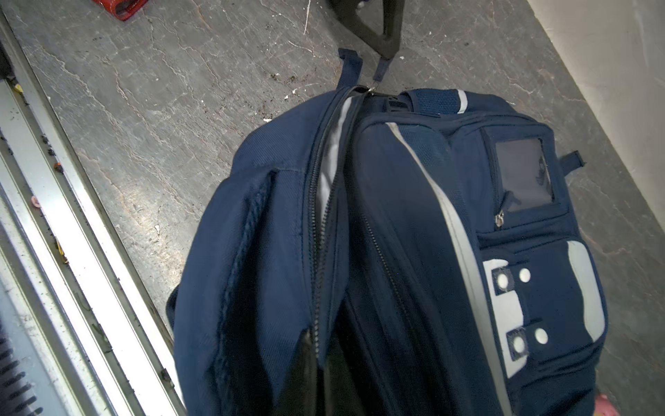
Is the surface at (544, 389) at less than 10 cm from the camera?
No

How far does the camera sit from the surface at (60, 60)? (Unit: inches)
The depth is 9.8 in.

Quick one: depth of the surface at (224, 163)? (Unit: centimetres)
Approximately 26.7 cm.

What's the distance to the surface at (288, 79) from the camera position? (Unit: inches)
11.7 in or so.

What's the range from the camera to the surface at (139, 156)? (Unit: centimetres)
The camera is 25.0 cm from the surface at (139, 156).

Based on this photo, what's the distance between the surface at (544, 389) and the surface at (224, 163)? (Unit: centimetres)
Straight line: 41.4 cm.

